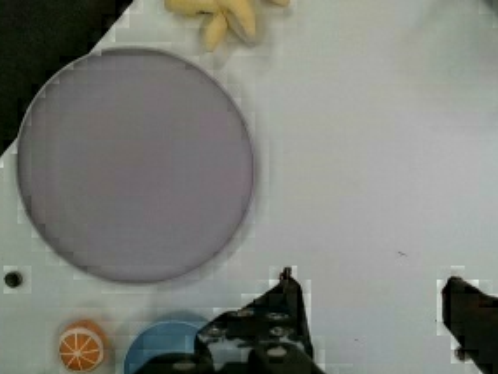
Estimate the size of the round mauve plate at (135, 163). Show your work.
True span ≈ 22.1 cm
Edge pixels: (18, 166), (254, 166)
Span in the image = 254 − 18 = 236 px
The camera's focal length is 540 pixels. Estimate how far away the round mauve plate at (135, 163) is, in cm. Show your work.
Distance = focal length × true span / span in the image = 540 × 22.1 / 236 = 50.6 cm
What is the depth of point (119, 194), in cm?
51.6
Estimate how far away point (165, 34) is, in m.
0.532
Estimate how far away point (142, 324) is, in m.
0.535
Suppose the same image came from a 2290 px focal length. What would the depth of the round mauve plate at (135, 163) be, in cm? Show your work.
Distance = focal length × true span / span in the image = 2290 × 22.1 / 236 = 214.4 cm
